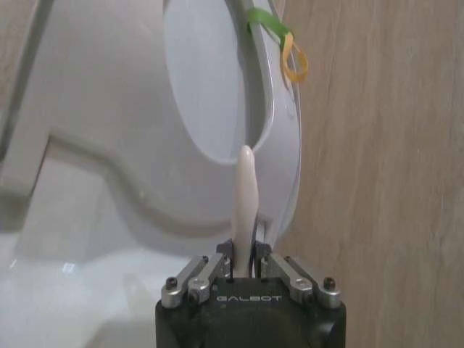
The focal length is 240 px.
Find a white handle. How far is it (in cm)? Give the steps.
Location: (247, 199)
Endpoints: (234, 210), (257, 212)
Size in the image = √((257 − 234)² + (212 − 210)²) = 23 px
True size ≈ 1.7 cm
Distance = focal length × true size / size in the image = 240 × 1.7 / 23 = 17.7 cm
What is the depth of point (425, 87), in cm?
58.9
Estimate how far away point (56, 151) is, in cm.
22.5
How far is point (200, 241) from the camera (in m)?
0.347
